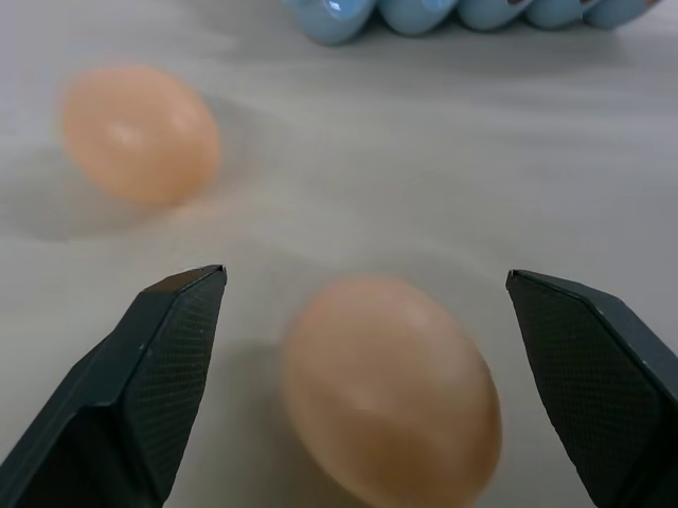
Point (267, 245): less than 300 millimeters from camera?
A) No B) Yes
B
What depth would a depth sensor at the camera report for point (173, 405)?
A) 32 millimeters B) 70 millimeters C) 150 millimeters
B
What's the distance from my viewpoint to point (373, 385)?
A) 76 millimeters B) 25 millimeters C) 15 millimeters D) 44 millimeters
A
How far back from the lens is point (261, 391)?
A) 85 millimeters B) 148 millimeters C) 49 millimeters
A
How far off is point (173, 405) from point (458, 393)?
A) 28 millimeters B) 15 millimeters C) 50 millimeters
C
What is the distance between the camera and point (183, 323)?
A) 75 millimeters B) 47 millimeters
A
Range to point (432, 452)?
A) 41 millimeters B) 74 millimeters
B
